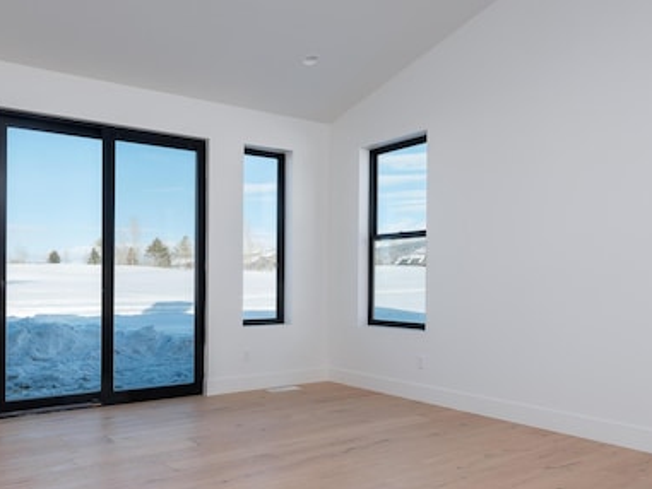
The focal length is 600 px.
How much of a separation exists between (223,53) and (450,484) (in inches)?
137

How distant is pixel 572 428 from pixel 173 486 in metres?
2.63

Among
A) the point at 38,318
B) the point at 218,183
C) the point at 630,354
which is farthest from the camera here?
the point at 218,183

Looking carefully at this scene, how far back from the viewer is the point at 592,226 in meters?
4.00

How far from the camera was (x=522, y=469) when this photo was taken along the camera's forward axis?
10.5 ft

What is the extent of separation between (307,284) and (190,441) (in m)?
2.56

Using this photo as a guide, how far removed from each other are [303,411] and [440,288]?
150cm

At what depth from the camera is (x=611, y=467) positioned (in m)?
3.27

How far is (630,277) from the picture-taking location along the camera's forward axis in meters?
3.77

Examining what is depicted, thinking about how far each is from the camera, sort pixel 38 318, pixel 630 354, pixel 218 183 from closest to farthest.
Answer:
pixel 630 354 < pixel 38 318 < pixel 218 183

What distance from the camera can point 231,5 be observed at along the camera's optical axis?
13.7 feet

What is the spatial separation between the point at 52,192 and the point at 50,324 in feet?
3.35

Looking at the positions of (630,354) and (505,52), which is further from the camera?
(505,52)

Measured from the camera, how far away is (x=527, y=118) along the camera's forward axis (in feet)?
14.6

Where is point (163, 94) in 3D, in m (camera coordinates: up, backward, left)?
(1.25, -5.10, 1.38)

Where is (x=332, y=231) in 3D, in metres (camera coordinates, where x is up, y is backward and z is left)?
(0.12, -6.07, -0.06)

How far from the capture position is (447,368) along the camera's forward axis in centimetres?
483

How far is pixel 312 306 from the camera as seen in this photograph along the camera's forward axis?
6.00 metres

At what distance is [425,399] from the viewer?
16.3ft

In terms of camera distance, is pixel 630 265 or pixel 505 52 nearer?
pixel 630 265

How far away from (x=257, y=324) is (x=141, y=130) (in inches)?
80.1

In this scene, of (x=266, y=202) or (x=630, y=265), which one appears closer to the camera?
(x=630, y=265)

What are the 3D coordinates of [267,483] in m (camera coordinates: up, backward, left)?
(-1.21, -2.91, 0.29)
